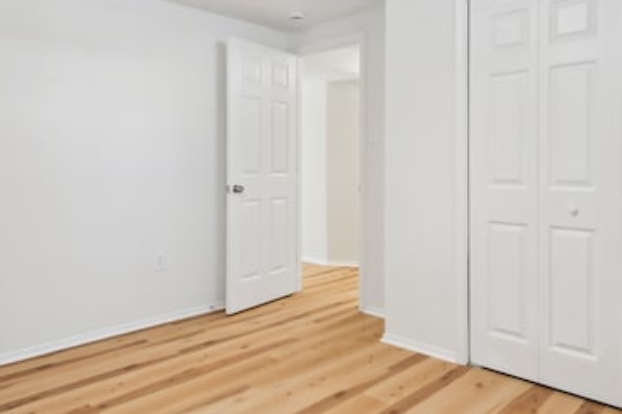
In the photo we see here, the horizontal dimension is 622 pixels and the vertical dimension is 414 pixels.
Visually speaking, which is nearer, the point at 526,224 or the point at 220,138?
the point at 526,224

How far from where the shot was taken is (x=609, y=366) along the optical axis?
7.72 feet

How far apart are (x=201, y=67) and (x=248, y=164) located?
0.85 m

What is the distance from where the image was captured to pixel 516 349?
2.71m

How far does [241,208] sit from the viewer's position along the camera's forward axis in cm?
402

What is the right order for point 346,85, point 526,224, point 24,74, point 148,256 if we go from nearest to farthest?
point 526,224
point 24,74
point 148,256
point 346,85

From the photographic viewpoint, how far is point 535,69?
8.15 feet

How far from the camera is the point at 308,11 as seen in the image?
12.5ft

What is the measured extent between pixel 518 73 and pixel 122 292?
2.99m

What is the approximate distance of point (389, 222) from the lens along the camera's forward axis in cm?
326

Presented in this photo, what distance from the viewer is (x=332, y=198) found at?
6.21 m

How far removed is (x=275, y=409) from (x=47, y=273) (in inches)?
70.6

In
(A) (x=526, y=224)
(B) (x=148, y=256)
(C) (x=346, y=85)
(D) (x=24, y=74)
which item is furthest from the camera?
(C) (x=346, y=85)

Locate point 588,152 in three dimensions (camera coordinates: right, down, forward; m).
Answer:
(1.39, -0.28, 2.34)

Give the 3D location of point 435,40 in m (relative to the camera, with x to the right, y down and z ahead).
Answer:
(0.77, -1.03, 2.89)

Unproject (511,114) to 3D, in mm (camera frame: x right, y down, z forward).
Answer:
(1113, -519, 2607)

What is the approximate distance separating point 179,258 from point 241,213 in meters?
0.57

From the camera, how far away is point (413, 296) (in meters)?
3.15

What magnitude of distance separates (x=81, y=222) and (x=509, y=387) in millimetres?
2819

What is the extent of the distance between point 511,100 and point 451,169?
0.53 metres

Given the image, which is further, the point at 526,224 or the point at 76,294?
the point at 76,294

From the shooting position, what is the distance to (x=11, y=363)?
3164mm

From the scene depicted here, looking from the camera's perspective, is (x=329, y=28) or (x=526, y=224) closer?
(x=526, y=224)
